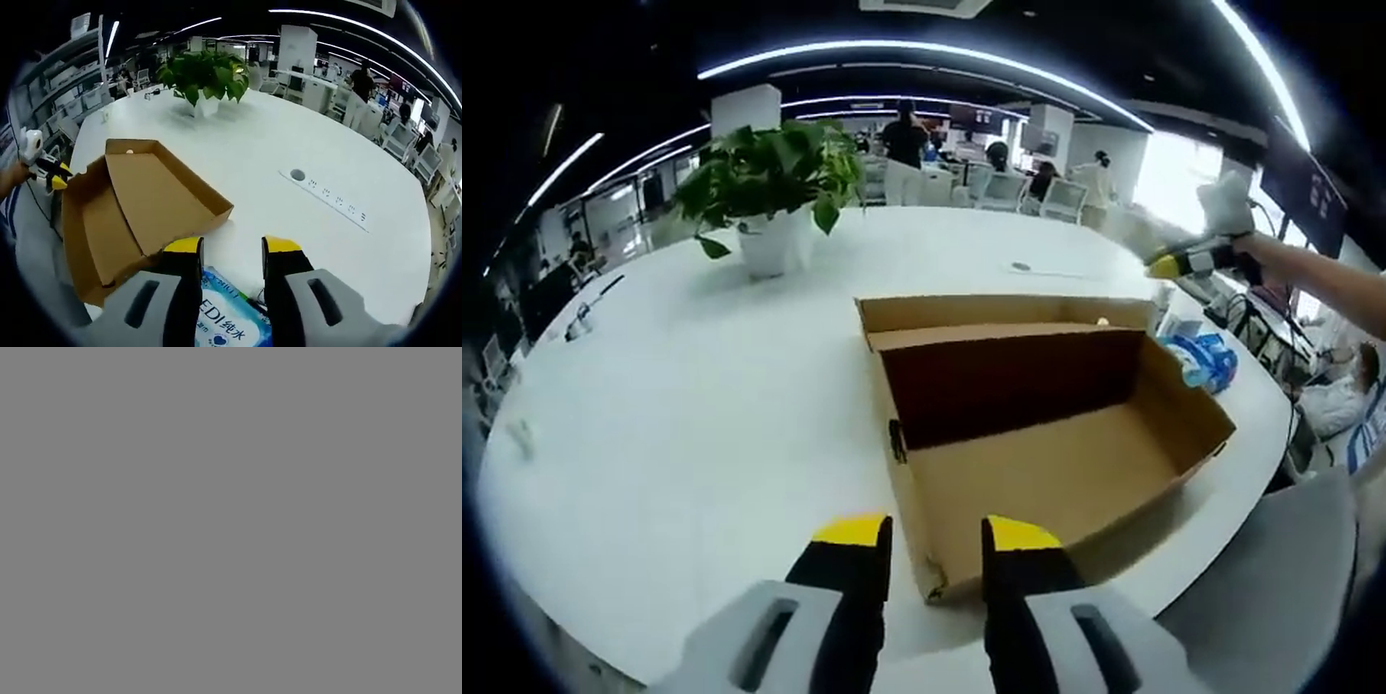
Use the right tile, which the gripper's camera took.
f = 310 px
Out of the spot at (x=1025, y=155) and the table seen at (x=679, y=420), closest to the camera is the table seen at (x=679, y=420).
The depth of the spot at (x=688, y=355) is 30.7 cm.
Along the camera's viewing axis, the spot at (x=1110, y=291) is 58.3 cm out.
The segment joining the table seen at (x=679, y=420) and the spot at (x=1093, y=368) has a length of 44.1 cm.
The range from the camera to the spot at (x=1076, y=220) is 264.1 cm.
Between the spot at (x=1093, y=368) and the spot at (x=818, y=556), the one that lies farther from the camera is the spot at (x=1093, y=368).
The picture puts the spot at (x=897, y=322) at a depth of 35.2 cm.
